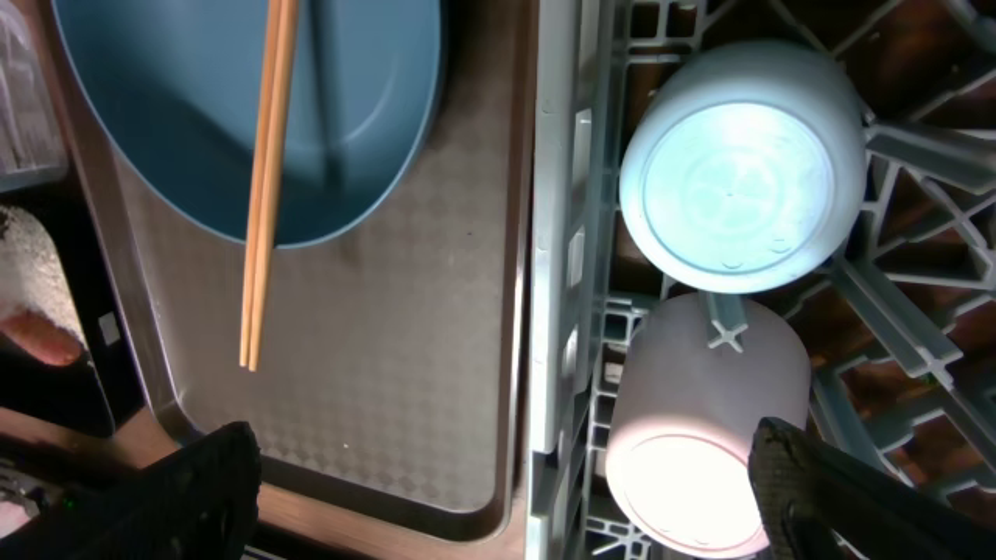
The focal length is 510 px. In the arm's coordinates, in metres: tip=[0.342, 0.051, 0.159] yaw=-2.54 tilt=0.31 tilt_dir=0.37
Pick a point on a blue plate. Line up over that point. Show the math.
Blue plate: at (164, 53)
Going straight down, the gripper lands at: (563, 310)
Offset right in the picture ≈ -0.237 m
Offset up in the picture ≈ 0.084 m
Picture right, in the arm's axes = (cos(yaw), sin(yaw)) = (cos(-2.54), sin(-2.54)) = (-0.824, -0.566)
Picture up, in the arm's axes = (-sin(yaw), cos(yaw)) = (0.566, -0.824)
Move = offset right * picture right + offset up * picture up = -0.237 * (-0.824, -0.566) + 0.084 * (0.566, -0.824) = (0.243, 0.065) m
New position = tip + move = (0.342, 0.051) + (0.243, 0.065) = (0.585, 0.116) m
Distance to move = sqrt(0.243^2 + 0.065^2) = 0.252 m
Lined up before the move (within 0.02 m)? 0.252 >= 0.02, so no
